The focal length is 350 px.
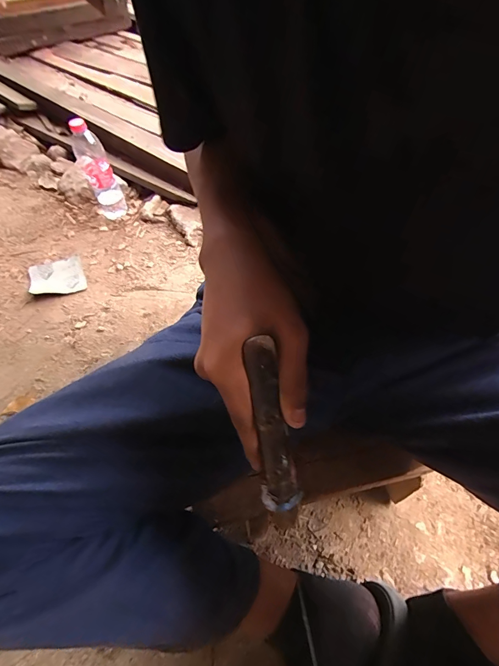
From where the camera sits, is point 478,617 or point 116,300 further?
point 116,300

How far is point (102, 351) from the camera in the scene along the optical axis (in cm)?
67.9

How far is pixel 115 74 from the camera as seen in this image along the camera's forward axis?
1.292 meters

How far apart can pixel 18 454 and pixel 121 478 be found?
0.078 m

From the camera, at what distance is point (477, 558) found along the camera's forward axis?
514mm

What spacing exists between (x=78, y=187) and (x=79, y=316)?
41.5cm

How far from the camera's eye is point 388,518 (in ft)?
1.699

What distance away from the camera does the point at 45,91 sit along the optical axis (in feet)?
3.957

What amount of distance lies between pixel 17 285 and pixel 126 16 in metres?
1.326

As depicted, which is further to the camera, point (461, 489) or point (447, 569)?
point (461, 489)

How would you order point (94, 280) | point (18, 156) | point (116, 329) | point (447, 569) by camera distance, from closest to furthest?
1. point (447, 569)
2. point (116, 329)
3. point (94, 280)
4. point (18, 156)

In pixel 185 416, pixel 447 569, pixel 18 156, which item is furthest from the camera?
pixel 18 156

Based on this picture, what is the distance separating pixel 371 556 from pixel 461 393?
1.027 feet

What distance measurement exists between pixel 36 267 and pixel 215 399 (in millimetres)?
703

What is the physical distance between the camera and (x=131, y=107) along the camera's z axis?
1.218 metres

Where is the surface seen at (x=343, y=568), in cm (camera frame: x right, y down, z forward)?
(12.6, 31.7, 47.7)

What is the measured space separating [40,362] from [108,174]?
1.528 feet

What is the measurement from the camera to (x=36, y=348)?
0.695 m

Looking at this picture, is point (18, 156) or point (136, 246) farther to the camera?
point (18, 156)

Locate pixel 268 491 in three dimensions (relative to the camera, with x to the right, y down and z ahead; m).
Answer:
(0.013, 0.105, 0.235)

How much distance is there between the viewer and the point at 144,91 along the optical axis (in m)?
1.244

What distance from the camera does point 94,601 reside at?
279 millimetres

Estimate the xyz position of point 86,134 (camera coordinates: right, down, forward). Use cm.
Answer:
(-35.0, -42.4, 75.8)
